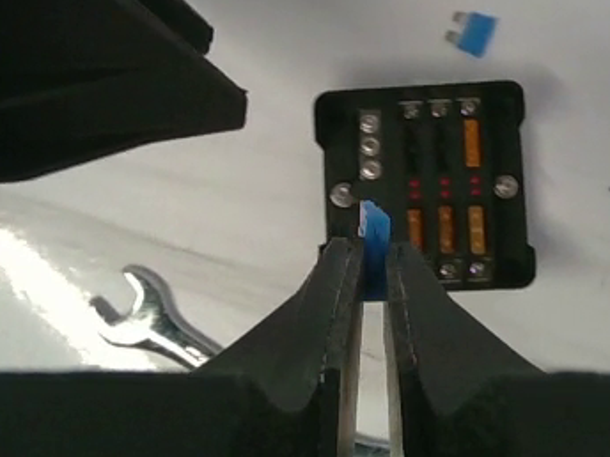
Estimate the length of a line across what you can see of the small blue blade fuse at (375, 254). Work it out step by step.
Actual size ≈ 2.1 cm
Edges: (375, 202), (375, 300)
Apparent size = 300 − 202 = 98 px
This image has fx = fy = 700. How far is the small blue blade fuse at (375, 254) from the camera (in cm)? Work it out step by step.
Distance from the camera = focal length × actual size / apparent size = 700 × 2.1 / 98 = 15.0 cm
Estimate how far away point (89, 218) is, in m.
0.33
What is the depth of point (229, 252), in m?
0.32
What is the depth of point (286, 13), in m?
0.33
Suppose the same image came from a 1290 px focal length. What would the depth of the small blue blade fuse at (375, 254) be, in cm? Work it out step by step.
Distance from the camera = focal length × actual size / apparent size = 1290 × 2.1 / 98 = 27.6 cm
